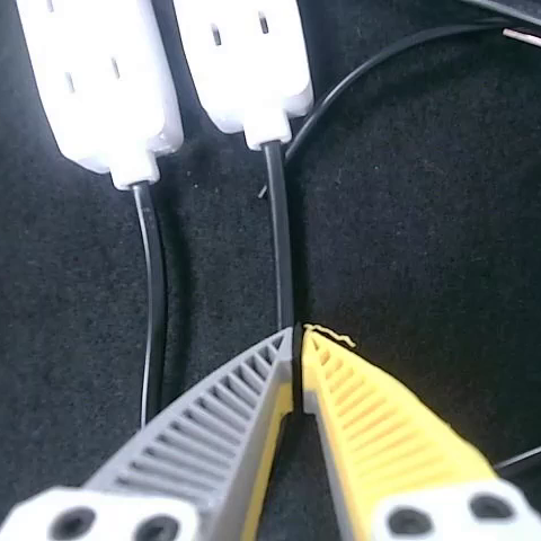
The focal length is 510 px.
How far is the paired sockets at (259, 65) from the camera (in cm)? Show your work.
Actual size ≈ 2.9 cm
Endpoints: (192, 79), (307, 56)
Apparent size = √((307 - 192)² + (79 - 56)²) = 117 px
Depth = focal length × actual size / apparent size = 510 × 2.9 / 117 = 12.6 cm
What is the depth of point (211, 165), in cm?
14.2
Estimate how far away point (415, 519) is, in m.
0.072
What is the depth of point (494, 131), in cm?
13.9
